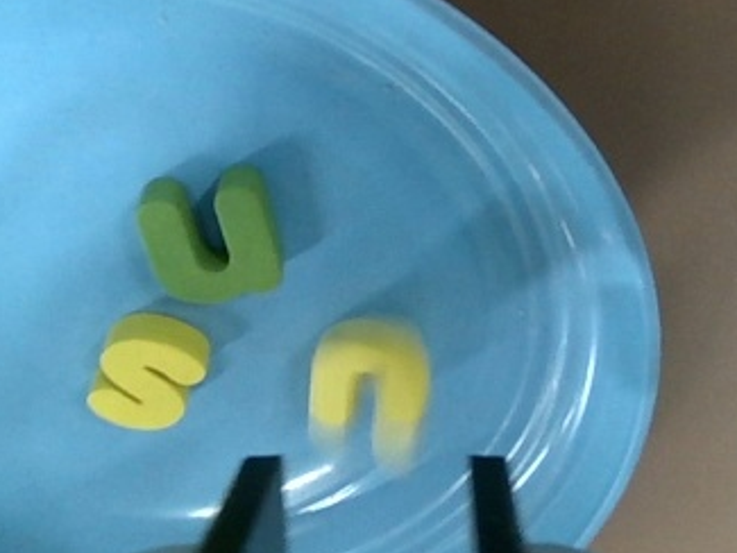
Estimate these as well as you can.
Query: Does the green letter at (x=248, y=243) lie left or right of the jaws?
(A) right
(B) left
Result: B
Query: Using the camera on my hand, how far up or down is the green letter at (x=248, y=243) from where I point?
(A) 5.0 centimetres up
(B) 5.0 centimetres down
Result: A
